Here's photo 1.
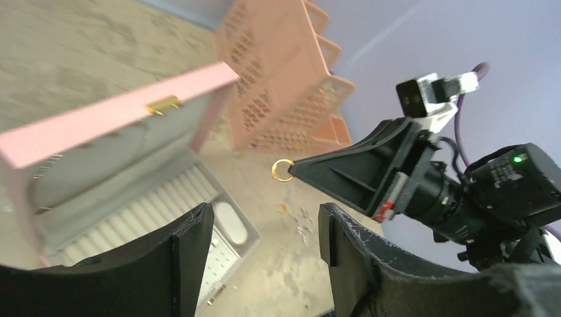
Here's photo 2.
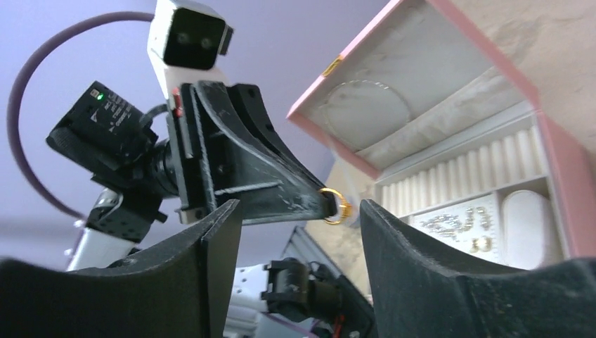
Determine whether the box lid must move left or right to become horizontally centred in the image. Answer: Left.
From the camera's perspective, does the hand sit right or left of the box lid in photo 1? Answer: Right.
